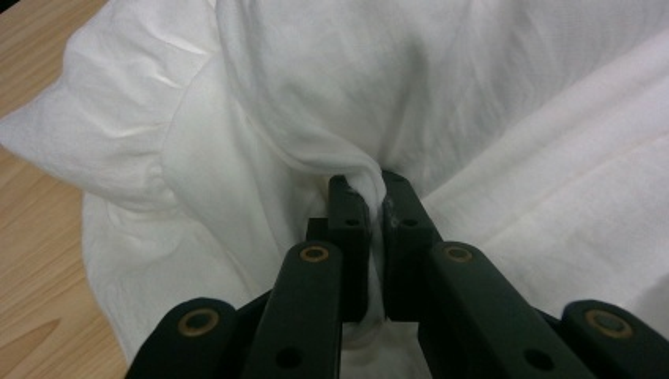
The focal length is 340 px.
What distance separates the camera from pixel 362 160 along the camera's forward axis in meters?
0.106

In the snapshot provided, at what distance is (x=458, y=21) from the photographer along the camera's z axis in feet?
0.385

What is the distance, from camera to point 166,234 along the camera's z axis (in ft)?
0.405

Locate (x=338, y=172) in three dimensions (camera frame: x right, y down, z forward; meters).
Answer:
(0.001, -0.005, 0.108)

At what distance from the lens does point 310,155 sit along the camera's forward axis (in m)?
0.111

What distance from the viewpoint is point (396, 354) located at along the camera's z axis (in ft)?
0.284

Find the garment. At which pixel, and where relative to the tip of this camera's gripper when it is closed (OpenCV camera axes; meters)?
[131, 247], offset (-0.078, 0.025, 0.015)

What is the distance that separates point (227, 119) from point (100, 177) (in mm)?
54

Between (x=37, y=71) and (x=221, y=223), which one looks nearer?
(x=221, y=223)

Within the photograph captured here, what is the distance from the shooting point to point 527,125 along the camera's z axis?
119 mm

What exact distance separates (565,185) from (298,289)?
9.1 cm

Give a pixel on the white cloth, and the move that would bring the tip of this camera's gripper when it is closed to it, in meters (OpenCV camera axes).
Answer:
(474, 95), offset (0.043, -0.028, 0.009)

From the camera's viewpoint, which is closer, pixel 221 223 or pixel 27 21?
pixel 221 223

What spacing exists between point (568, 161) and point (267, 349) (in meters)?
0.108

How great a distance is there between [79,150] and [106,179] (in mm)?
15

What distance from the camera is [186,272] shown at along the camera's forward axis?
111 millimetres

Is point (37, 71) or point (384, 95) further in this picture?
point (37, 71)

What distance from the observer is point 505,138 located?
12.0 cm

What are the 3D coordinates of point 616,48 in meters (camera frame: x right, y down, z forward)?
(0.096, -0.049, 0.116)
